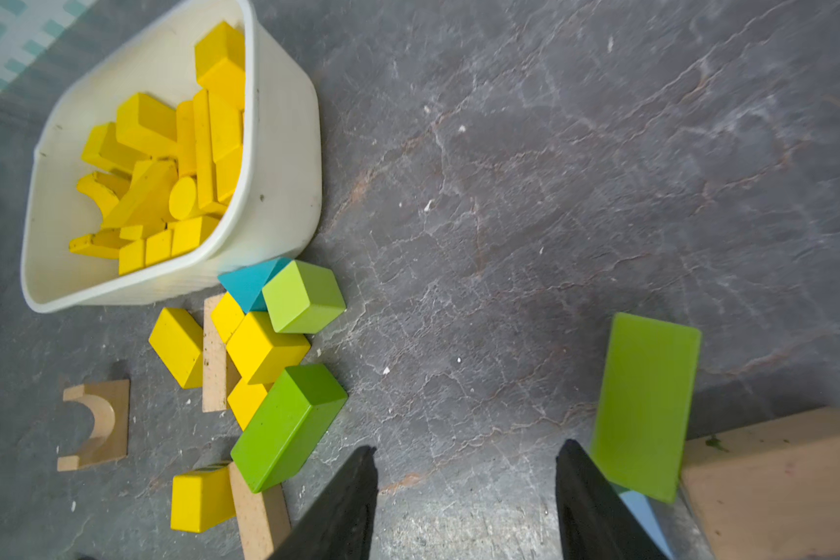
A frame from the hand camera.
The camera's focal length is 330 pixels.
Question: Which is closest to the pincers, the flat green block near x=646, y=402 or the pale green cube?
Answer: The nearer one: the flat green block.

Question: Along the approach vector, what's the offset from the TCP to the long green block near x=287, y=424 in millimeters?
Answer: Roughly 66 mm ahead of the tips.

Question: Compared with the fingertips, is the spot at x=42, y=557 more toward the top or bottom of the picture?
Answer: The spot at x=42, y=557 is nearer the bottom of the picture than the fingertips.

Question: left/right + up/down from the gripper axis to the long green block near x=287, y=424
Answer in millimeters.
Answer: You'd move 97 mm left and 57 mm down.

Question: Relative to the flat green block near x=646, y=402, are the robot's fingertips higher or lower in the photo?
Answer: The robot's fingertips are lower in the photo.

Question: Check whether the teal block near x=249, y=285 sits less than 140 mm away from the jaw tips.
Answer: No

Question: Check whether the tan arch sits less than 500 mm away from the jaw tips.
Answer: Yes

